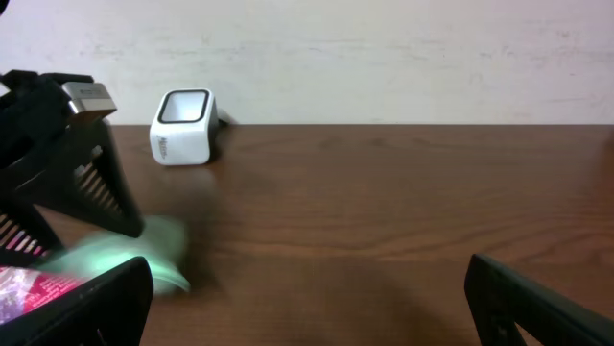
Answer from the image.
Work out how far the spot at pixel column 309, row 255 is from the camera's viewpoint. 32.0 centimetres, roughly.
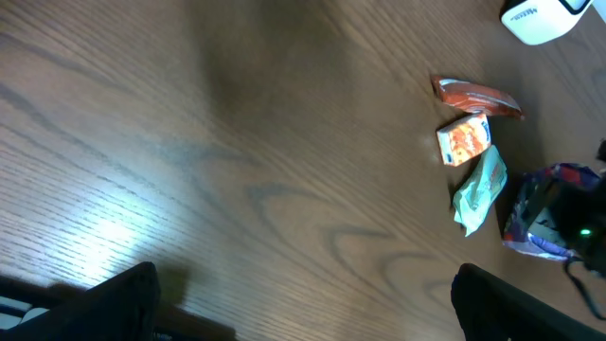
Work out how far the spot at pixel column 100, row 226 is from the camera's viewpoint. 30.0 centimetres, roughly.
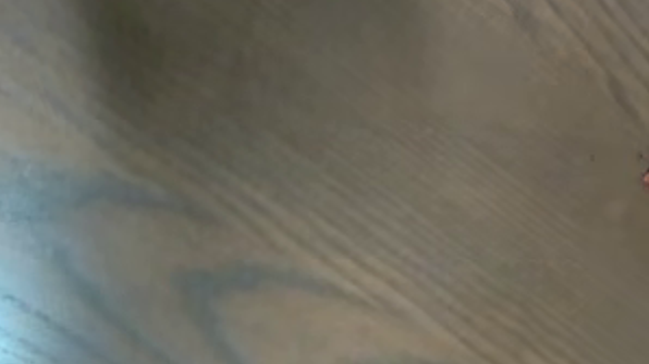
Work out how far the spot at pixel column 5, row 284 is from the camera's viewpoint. 31.5 centimetres, roughly.
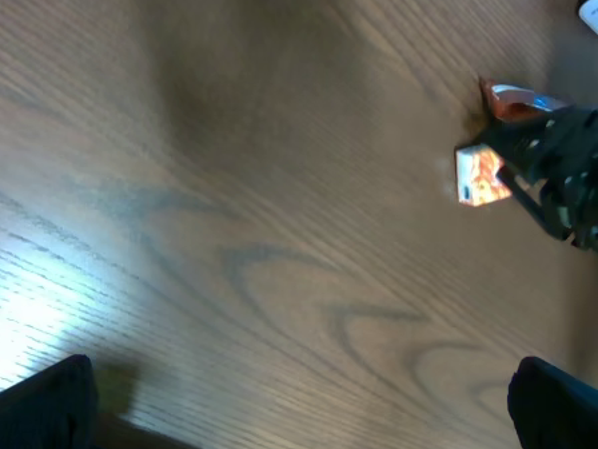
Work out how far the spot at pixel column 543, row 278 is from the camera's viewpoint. 48.6 centimetres, roughly.
